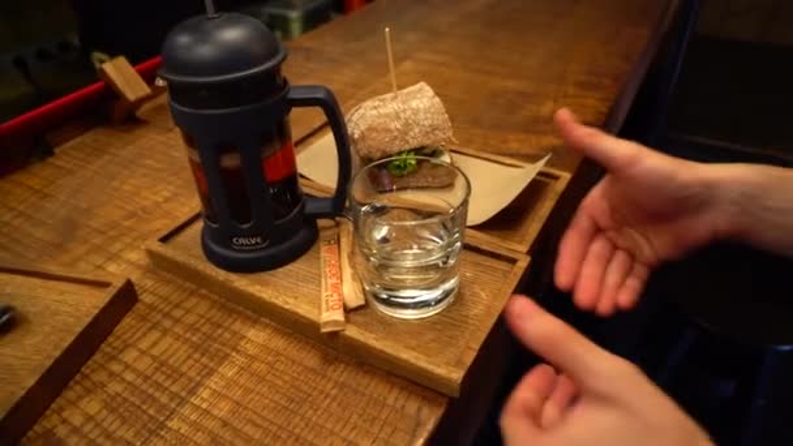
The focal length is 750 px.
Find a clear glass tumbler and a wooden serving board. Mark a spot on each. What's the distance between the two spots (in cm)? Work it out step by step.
Clear glass tumbler: pixel (408, 234), depth ≈ 48.9 cm
Wooden serving board: pixel (364, 327), depth ≈ 44.8 cm
Difference across the image ≈ 6.2 cm
Depth difference = 48.9 - 44.8 = 4.1 cm
Total distance = √(difference across the image² + depth difference²) = √(6.2² + 4.1²) = 7.4 cm
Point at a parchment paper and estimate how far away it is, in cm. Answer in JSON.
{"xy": [478, 171], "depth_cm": 59.8}
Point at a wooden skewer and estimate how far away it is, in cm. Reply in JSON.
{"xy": [390, 59], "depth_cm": 59.7}
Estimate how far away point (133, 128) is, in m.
0.72
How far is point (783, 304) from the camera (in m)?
0.66
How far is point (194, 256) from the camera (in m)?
0.51
